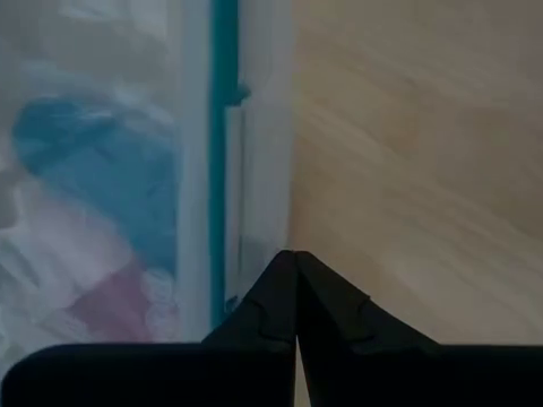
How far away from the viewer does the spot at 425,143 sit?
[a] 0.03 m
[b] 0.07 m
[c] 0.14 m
c
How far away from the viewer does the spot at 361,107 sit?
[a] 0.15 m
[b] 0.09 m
a
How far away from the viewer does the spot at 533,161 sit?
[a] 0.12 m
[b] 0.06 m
a
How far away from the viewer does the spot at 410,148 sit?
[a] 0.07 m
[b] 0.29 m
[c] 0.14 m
c
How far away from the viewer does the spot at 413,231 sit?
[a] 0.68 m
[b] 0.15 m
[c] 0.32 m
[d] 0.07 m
b
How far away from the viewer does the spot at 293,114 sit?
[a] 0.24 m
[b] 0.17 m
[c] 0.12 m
b
